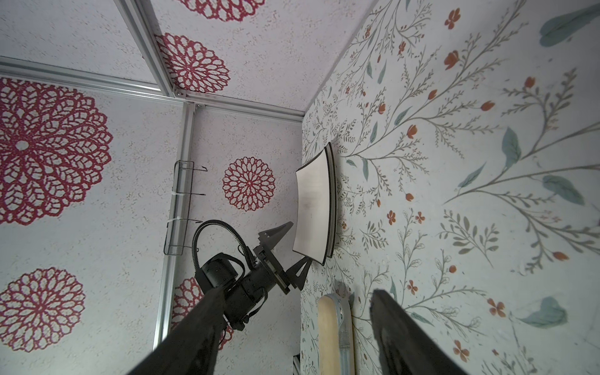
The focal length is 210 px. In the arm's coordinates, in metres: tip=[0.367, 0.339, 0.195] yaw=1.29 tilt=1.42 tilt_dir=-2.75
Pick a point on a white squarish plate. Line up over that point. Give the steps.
White squarish plate: at (313, 201)
Going straight down, the gripper lands at: (558, 294)
Gap right in the picture ≈ -0.348 m
Gap up in the picture ≈ 0.173 m
Picture right, in the arm's axes = (cos(yaw), sin(yaw)) = (cos(1.29), sin(1.29)) = (0.277, 0.961)
Picture up, in the arm's axes = (-sin(yaw), cos(yaw)) = (-0.961, 0.277)
Move = gap right × picture right + gap up × picture up = -0.348 × (0.277, 0.961) + 0.173 × (-0.961, 0.277) = (-0.263, -0.287) m
New position = tip + move = (0.367, 0.339) + (-0.263, -0.287) = (0.104, 0.052) m
Length of the move = √((-0.263)² + (-0.287)²) = 0.389 m
Lined up before the move (within 0.02 m)? 0.389 ≥ 0.02, so no
